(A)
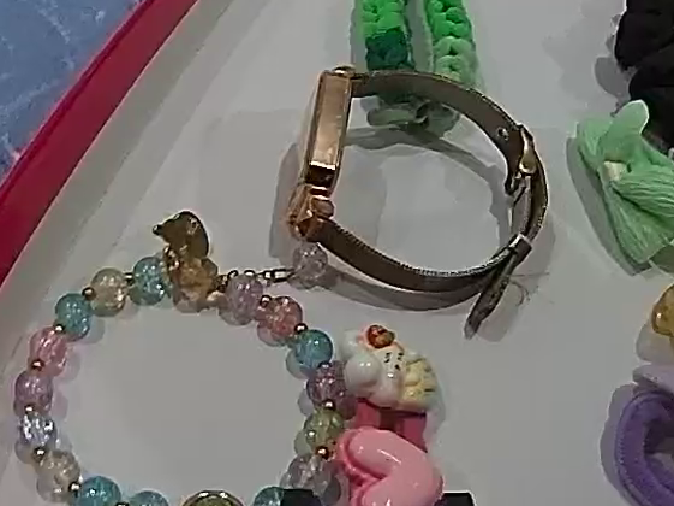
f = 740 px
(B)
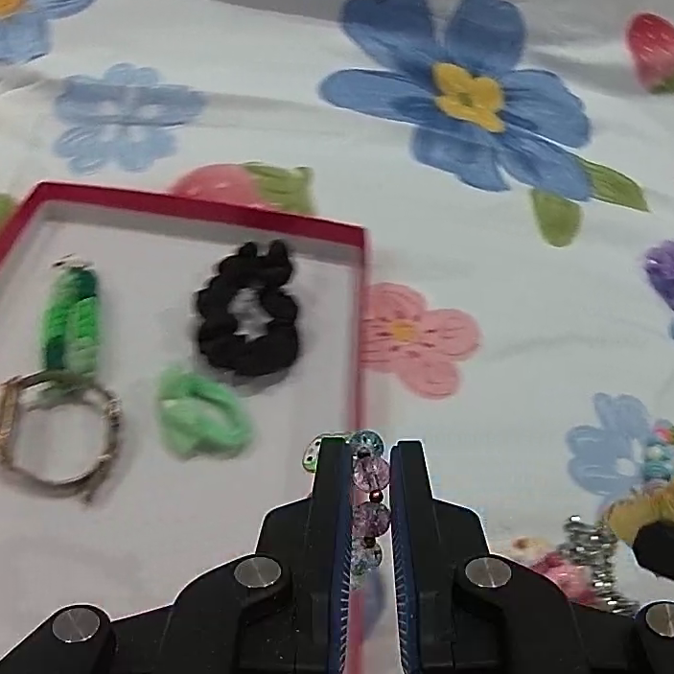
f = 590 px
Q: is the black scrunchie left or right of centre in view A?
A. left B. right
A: B.
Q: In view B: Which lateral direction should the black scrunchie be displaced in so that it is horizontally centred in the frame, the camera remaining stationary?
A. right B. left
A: A.
